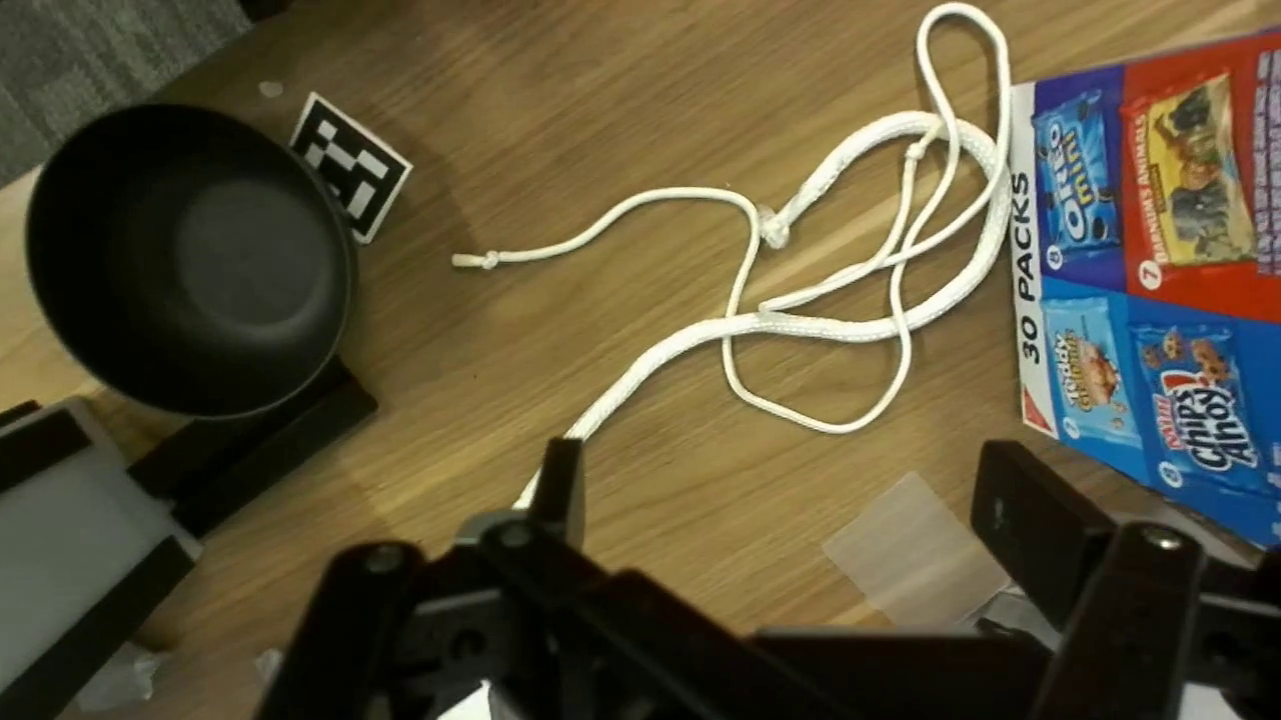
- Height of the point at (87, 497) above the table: 6 cm
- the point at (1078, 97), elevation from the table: 8 cm
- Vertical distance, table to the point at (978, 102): 0 cm
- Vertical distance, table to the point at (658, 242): 0 cm
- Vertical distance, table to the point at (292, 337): 2 cm
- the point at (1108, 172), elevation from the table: 11 cm
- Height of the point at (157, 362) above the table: 5 cm
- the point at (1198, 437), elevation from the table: 16 cm
